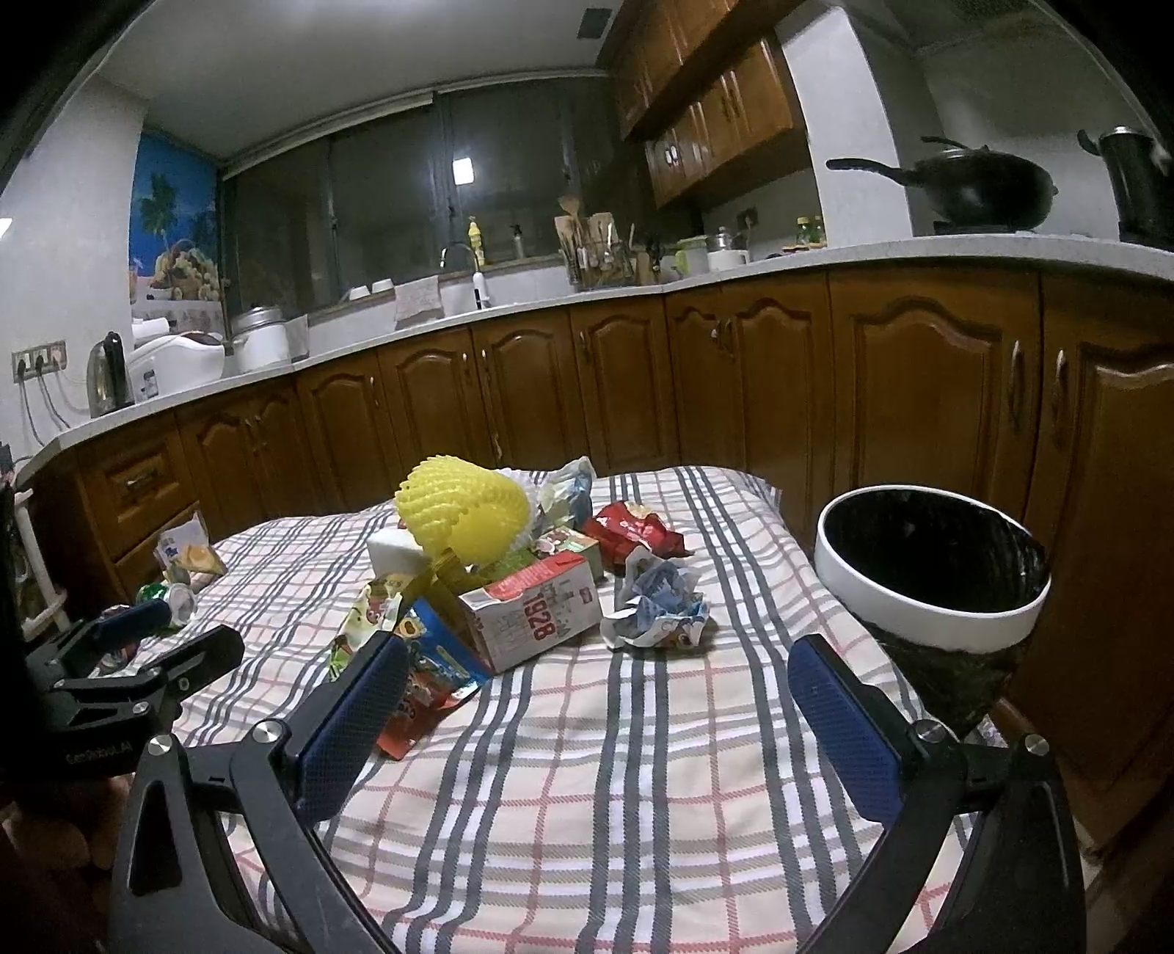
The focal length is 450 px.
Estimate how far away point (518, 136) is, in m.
1.74
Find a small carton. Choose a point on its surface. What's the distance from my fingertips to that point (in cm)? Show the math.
Where the fingertips would meet: at (599, 629), depth ≈ 12.9 cm
Small carton: at (544, 604), depth ≈ 27.5 cm
Ahead = object depth - fingertip depth = 27.5 - 12.9 = 14.6 cm
Right of the fingertips ≈ -3.3 cm
Down from the fingertips ≈ 2.5 cm
Distance = sqrt(ahead^2 + right^2 + down^2) = sqrt(14.6^2 + (-3.3)^2 + 2.5^2) = 15.2 cm
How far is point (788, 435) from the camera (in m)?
1.00
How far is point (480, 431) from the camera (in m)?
1.56
